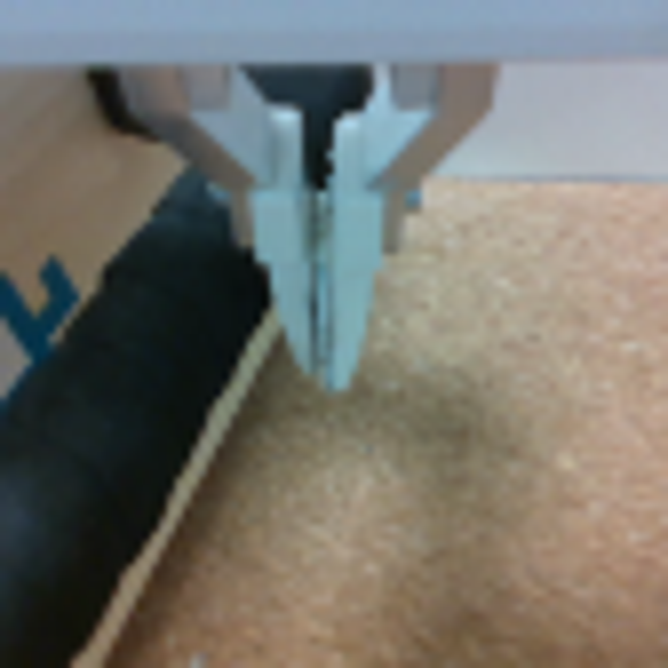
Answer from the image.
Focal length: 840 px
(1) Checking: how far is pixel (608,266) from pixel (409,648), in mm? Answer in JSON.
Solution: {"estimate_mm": 186}
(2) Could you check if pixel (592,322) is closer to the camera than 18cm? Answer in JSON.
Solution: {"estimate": false}
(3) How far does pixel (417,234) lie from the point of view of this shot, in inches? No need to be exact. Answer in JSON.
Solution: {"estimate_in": 16}
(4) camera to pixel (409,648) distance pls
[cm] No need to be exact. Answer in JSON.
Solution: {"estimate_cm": 26}
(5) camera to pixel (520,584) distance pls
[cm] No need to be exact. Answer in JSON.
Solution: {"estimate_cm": 27}
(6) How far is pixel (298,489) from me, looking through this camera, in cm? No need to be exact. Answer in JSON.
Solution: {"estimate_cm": 31}
